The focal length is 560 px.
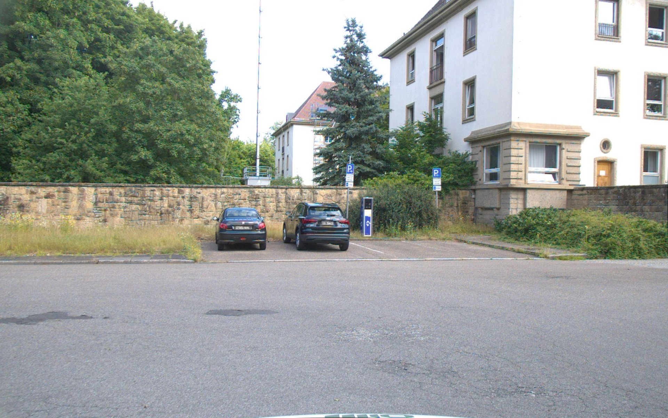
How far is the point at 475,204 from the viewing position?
2952cm

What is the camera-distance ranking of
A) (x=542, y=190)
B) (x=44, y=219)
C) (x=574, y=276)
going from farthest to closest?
(x=542, y=190) → (x=44, y=219) → (x=574, y=276)

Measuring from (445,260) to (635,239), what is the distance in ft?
25.9

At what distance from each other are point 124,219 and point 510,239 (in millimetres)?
16725

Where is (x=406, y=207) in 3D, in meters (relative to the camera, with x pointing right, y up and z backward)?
(3.07, -0.07, -25.57)

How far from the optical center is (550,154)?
90.3ft

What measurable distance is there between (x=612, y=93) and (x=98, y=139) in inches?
1145

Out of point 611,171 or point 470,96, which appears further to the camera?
point 470,96

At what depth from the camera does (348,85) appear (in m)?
31.0

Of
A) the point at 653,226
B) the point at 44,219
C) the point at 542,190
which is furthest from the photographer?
the point at 542,190

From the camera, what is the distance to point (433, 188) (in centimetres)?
2666

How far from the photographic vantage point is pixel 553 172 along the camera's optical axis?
90.6ft

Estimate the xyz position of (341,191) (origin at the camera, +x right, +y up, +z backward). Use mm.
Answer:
(87, 642, -27614)

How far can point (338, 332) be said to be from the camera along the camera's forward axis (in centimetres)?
656

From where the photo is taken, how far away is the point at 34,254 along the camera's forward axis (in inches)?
639

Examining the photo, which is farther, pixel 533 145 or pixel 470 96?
pixel 470 96

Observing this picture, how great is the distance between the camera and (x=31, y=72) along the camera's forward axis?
1653 inches

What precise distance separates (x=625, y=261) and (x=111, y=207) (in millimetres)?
20253

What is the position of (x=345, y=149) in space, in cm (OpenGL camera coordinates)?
(32, 283, -2978)

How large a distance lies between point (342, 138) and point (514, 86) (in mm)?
9129

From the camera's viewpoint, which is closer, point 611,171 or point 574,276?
point 574,276

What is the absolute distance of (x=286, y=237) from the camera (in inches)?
868

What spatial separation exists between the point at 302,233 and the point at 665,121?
2081 cm
